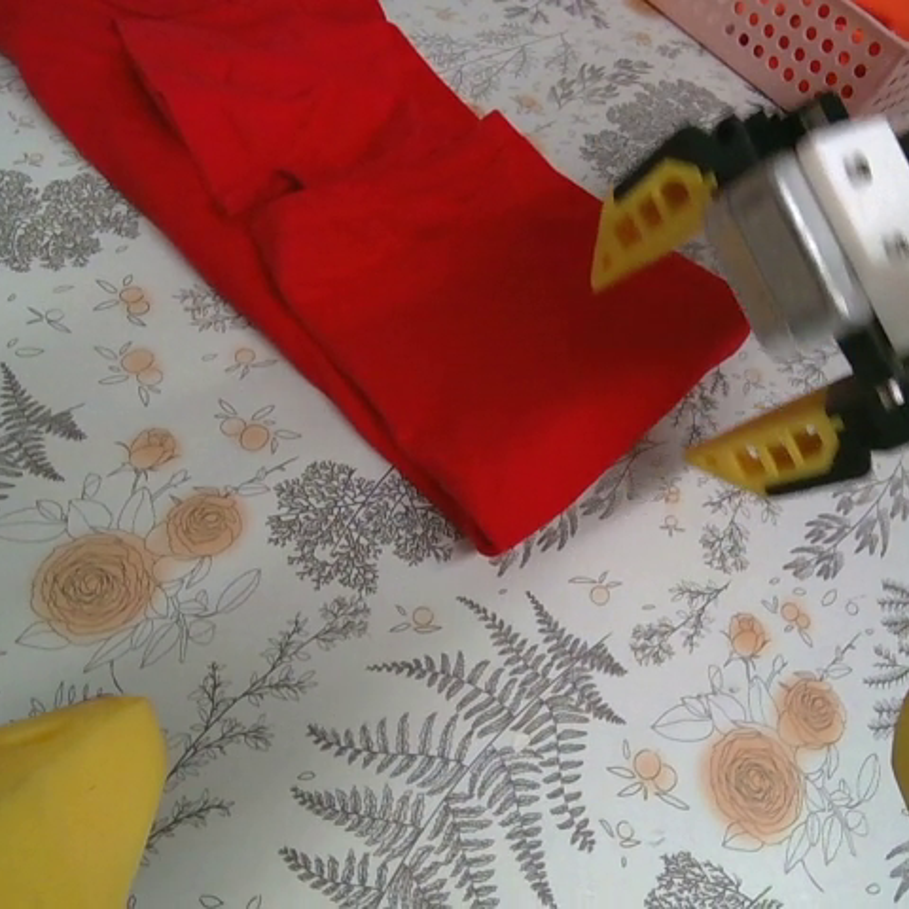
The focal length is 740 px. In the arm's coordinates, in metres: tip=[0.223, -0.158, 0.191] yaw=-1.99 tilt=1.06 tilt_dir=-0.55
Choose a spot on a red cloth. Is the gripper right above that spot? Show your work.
Red cloth: at (387, 228)
Spot straight below the gripper: (402, 863)
Gap right in the picture ≈ -0.032 m
Gap up in the picture ≈ 0.268 m
Picture right, in the arm's axes = (cos(yaw), sin(yaw)) = (cos(-1.99), sin(-1.99)) = (-0.407, -0.913)
Picture up, in the arm's axes = (-sin(yaw), cos(yaw)) = (0.913, -0.407)
Move = gap right × picture right + gap up × picture up = -0.032 × (-0.407, -0.913) + 0.268 × (0.913, -0.407) = (0.258, -0.080) m
Goal = tip + move = (0.223, -0.158) + (0.258, -0.080) = (0.481, -0.238) m
Length of the move = √(0.258² + (-0.080)²) = 0.270 m
Lined up (within 0.02 m)? 0.270 ≥ 0.02, so no
